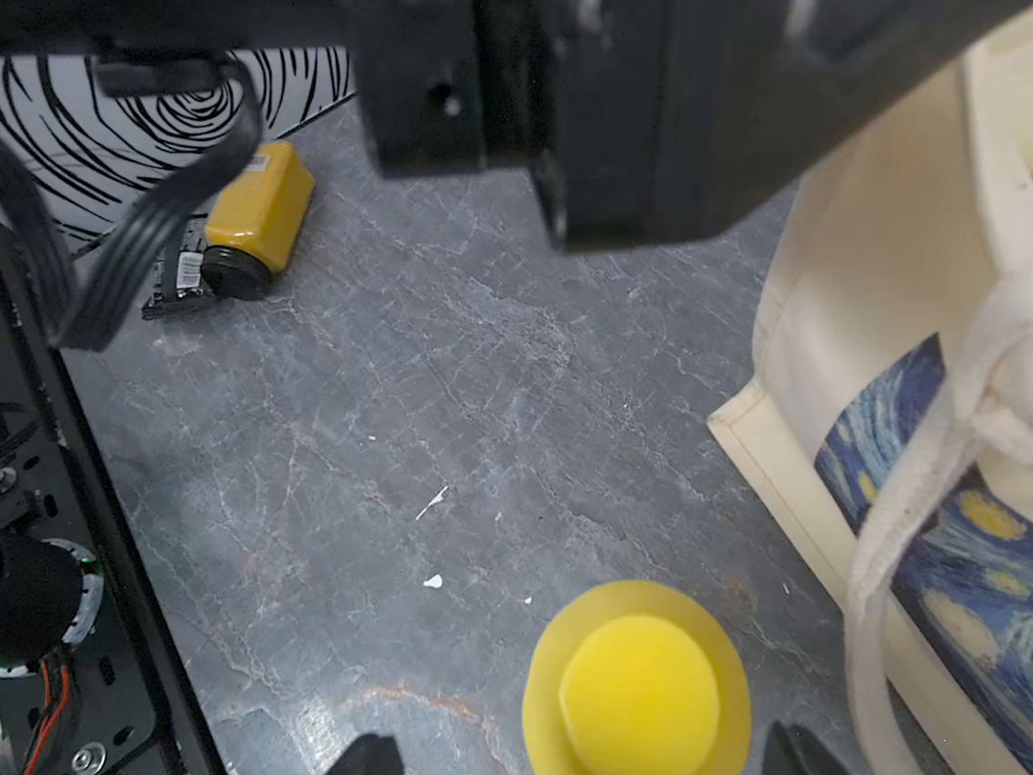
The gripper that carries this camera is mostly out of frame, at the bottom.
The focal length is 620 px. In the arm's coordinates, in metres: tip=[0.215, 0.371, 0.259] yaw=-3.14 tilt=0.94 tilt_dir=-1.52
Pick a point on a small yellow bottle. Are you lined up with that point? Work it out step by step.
Small yellow bottle: at (639, 707)
Where the gripper would land if lowered straight down: (587, 757)
Offset right in the picture: about 0.009 m
Offset up in the picture: about 0.007 m
Picture right, in the arm's axes = (cos(yaw), sin(yaw)) = (cos(-3.14), sin(-3.14)) = (-1.000, -0.002)
Picture up, in the arm's axes = (-sin(yaw), cos(yaw)) = (0.002, -1.000)
Move = offset right * picture right + offset up * picture up = 0.009 * (-1.000, -0.002) + 0.007 * (0.002, -1.000) = (-0.009, -0.007) m
Target = tip + move = (0.215, 0.371) + (-0.009, -0.007) = (0.206, 0.364) m
Length of the move = sqrt((-0.009)^2 + (-0.007)^2) = 0.011 m
Lined up (within 0.02 m)? 0.011 < 0.02, so yes
